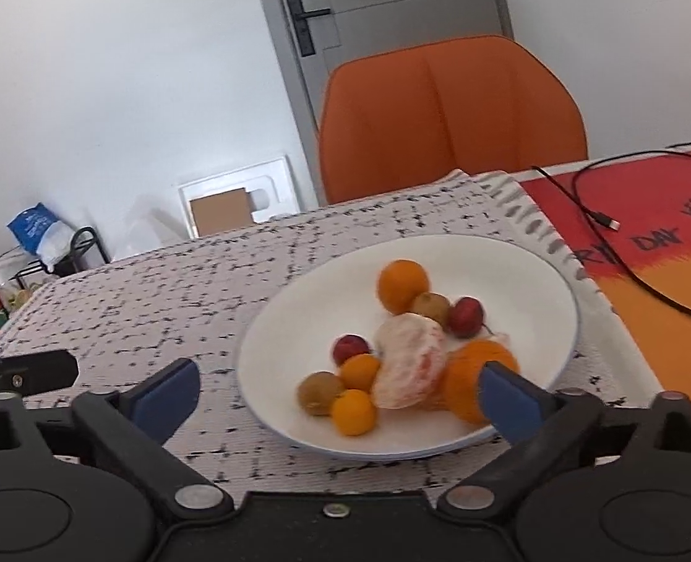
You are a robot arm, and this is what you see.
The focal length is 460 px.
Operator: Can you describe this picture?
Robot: A gripper reaches toward a white dish of assorted fruit on a patterned tablecloth, with an orange chair and a grey door behind.
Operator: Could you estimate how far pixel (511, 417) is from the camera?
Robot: Roughly 11 cm.
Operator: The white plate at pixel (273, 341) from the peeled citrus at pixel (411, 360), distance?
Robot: That's roughly 10 cm.
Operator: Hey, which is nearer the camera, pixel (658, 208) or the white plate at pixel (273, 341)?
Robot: The white plate at pixel (273, 341) is nearer.
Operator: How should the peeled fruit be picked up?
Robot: Gently, with a light grip so it isn't squashed
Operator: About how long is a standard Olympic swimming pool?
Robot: 50 metres
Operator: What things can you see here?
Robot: Fruit, a white dish, a patterned tablecloth, a black cable, an orange chair, a door and a gripper
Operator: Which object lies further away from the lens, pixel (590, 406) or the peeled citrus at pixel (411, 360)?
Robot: The peeled citrus at pixel (411, 360) is deeper.
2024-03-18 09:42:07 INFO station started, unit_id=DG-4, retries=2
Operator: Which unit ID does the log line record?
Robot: The unit ID recorded is DG-4.
